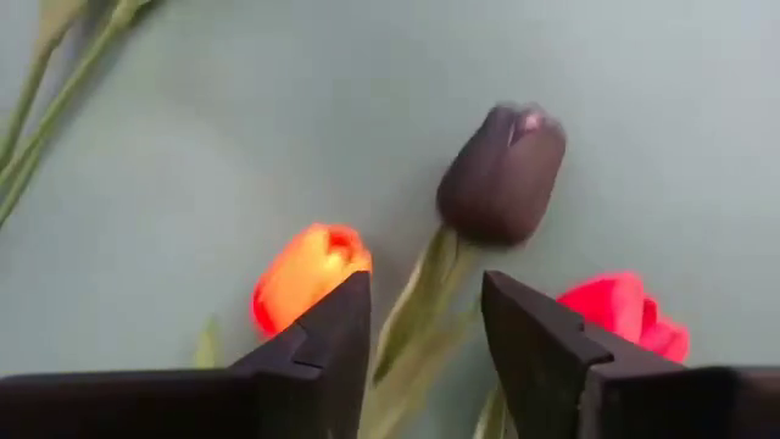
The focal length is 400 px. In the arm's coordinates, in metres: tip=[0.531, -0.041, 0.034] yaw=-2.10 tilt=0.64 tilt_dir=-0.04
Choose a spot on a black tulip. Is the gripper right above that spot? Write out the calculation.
Black tulip: at (502, 174)
Where the gripper would land: (453, 288)
Gap right in the picture ≈ 0.019 m
Gap up in the picture ≈ 0.029 m
Picture right, in the arm's axes = (cos(yaw), sin(yaw)) = (cos(-2.10), sin(-2.10)) = (-0.505, -0.863)
Picture up, in the arm's axes = (-sin(yaw), cos(yaw)) = (0.863, -0.505)
Move = gap right × picture right + gap up × picture up = 0.019 × (-0.505, -0.863) + 0.029 × (0.863, -0.505) = (0.015, -0.031) m
New position = tip + move = (0.531, -0.041) + (0.015, -0.031) = (0.546, -0.072) m
Length of the move = √(0.015² + (-0.031)²) = 0.034 m
Lined up (within 0.02 m)? 0.034 ≥ 0.02, so no
